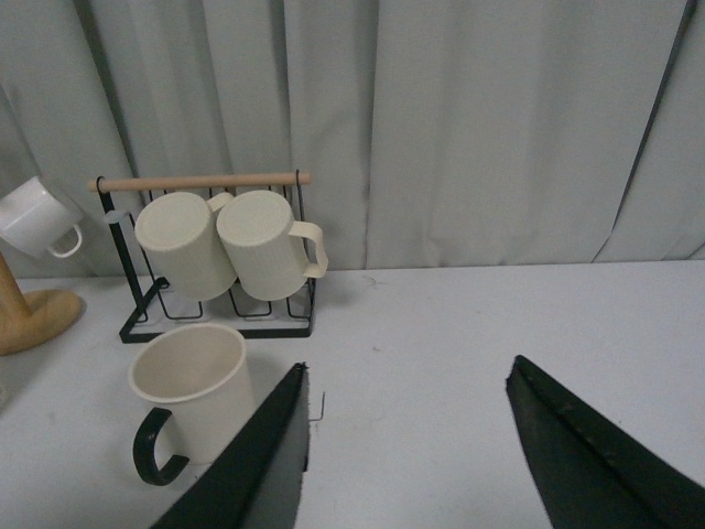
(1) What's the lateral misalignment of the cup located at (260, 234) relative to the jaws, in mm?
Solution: 97 millimeters to the left
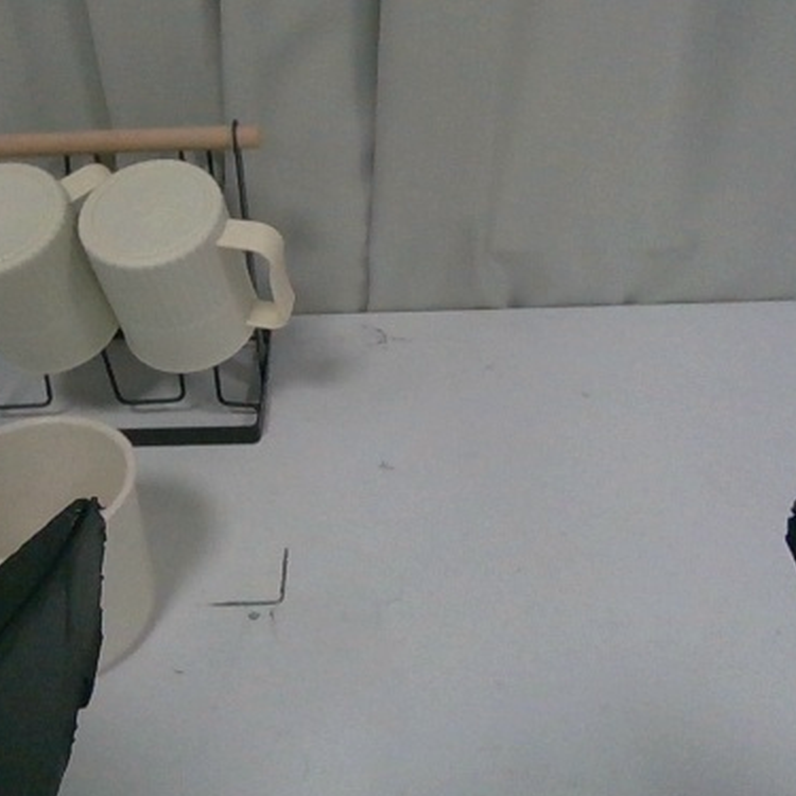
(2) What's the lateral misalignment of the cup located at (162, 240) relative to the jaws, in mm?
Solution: 100 millimeters to the left
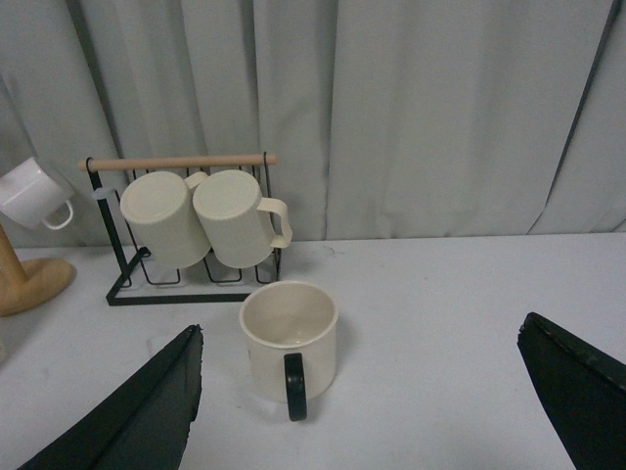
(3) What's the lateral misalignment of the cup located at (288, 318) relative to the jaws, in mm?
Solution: 37 millimeters to the left
